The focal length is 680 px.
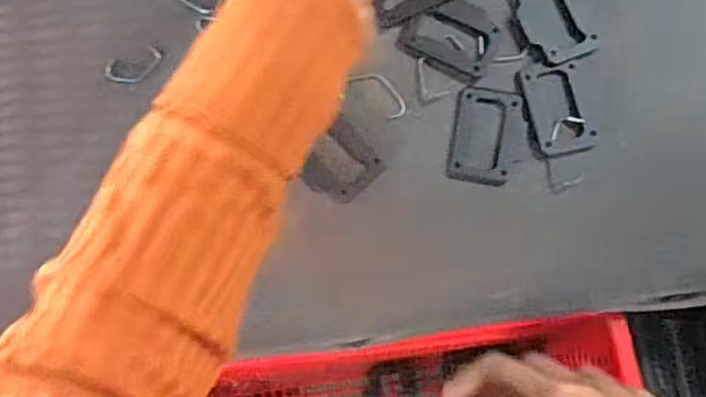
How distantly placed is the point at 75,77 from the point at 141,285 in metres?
0.19

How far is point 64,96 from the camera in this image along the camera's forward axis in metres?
0.38

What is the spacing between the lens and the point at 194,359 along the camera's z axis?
0.914ft

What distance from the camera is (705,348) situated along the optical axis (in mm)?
592

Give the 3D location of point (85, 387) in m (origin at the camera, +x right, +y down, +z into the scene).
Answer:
(-0.095, 0.067, 0.240)

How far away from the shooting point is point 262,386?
19.44 inches

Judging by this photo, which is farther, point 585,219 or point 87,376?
point 585,219

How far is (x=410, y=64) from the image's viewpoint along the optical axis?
38.2cm

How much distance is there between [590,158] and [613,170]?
0.049 ft

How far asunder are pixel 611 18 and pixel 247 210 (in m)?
0.24

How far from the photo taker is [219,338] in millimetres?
281

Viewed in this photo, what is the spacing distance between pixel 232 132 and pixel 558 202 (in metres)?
0.20

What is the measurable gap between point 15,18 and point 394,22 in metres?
0.22

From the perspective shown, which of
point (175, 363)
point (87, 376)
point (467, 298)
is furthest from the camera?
point (467, 298)

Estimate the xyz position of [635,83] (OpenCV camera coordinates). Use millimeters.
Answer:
(157, -64, 383)

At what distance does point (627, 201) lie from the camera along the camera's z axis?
381 millimetres

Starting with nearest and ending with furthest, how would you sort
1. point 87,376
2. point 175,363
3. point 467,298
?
1. point 87,376
2. point 175,363
3. point 467,298

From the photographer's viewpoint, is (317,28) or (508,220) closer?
(317,28)

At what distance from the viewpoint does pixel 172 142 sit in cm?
26.3

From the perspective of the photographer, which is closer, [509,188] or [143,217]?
[143,217]

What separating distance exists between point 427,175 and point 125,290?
18.4 cm

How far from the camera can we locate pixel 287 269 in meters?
0.36

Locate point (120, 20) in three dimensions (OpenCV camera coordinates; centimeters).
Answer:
(-13.5, -10.3, 39.1)
